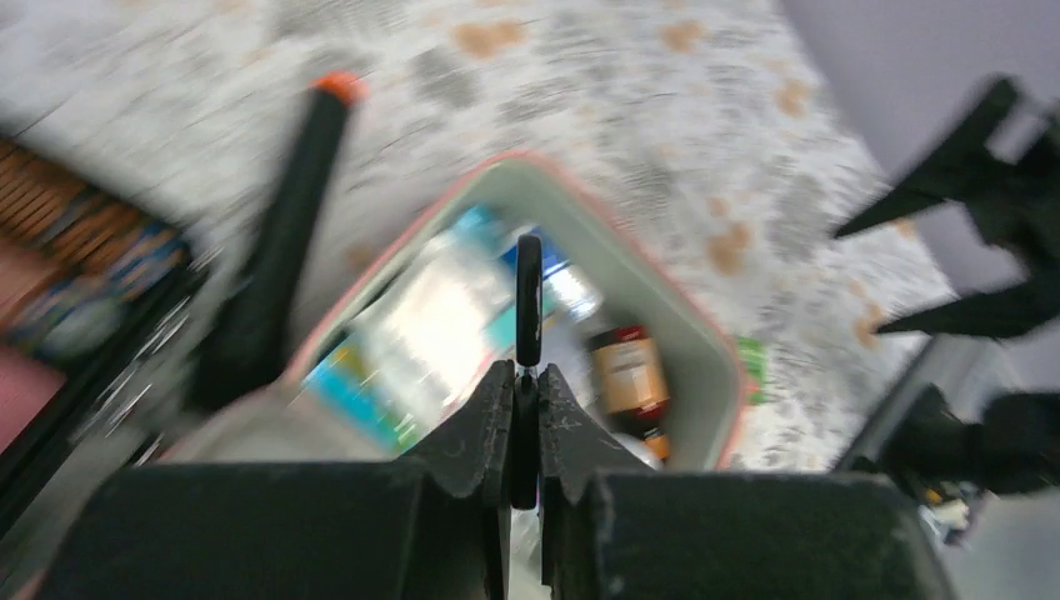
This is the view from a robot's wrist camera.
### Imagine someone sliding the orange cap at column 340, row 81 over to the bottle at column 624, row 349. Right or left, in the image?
Right.

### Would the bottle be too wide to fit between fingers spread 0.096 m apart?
No.

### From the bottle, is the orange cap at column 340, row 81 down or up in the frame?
Up.

